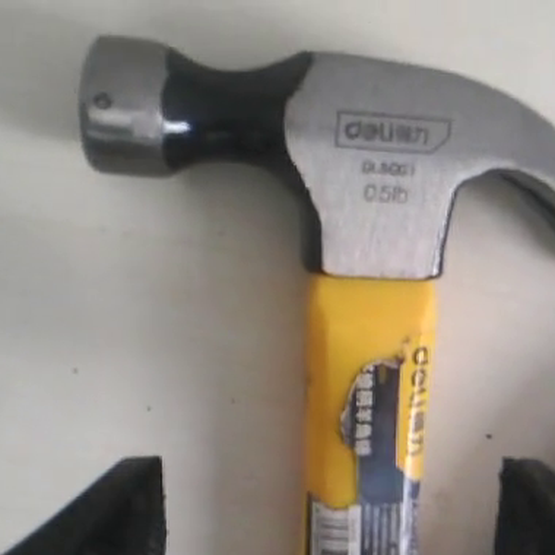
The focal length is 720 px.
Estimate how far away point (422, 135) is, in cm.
12.3
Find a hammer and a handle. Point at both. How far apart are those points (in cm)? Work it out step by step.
Hammer: pixel (373, 142), depth ≈ 12.2 cm
Handle: pixel (370, 327), depth ≈ 13.3 cm
Difference in the image plane ≈ 3.2 cm
Depth difference = 13.3 - 12.2 = 1.1 cm
Total distance = sqrt(difference in the image plane^2 + depth difference^2) = sqrt(3.2^2 + 1.1^2) = 3.4 cm
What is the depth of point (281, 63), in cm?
12.4
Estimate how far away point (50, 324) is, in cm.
14.5
